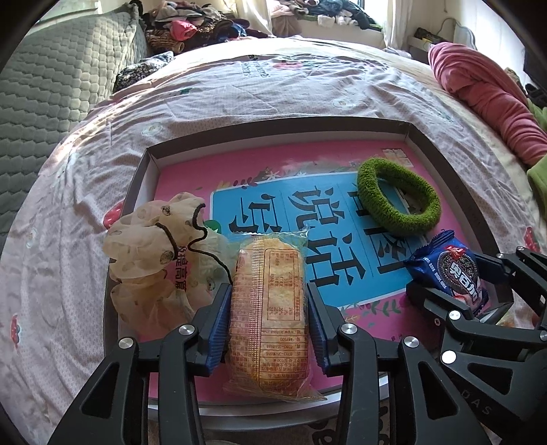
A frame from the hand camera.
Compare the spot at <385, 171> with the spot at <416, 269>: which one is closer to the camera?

The spot at <416, 269> is the nearer one.

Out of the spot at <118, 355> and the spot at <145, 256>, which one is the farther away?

It's the spot at <145, 256>.

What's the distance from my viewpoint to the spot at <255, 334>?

9.3 cm from the camera.

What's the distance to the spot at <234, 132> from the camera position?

About 19.2 cm.

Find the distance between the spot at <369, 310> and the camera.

It's about 12.2 cm away.

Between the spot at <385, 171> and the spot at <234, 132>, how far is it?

Estimated: 14.8 cm.

